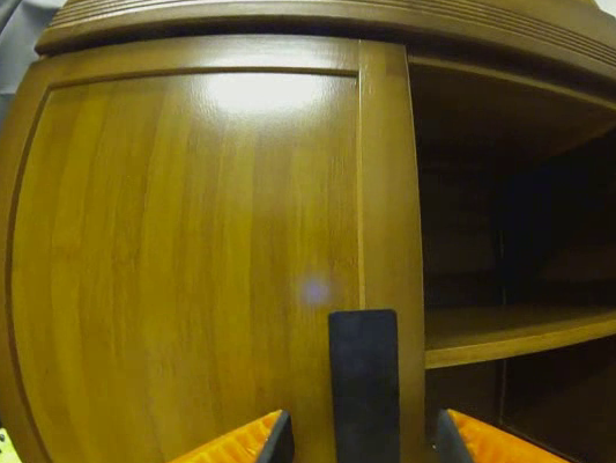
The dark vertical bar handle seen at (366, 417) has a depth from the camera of 13 centimetres.
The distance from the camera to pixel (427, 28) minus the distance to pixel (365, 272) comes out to 3 centimetres.
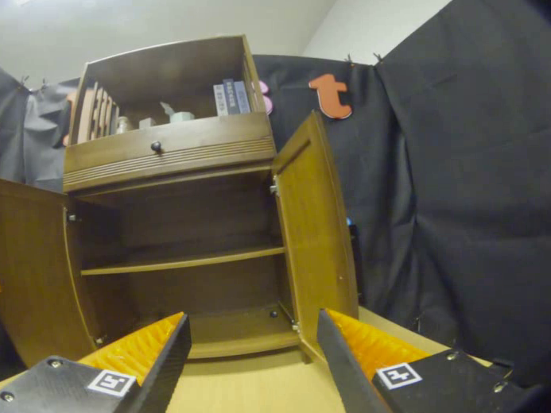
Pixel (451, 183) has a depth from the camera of 88 centimetres.
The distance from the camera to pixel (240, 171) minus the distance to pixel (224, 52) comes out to -16 centimetres.
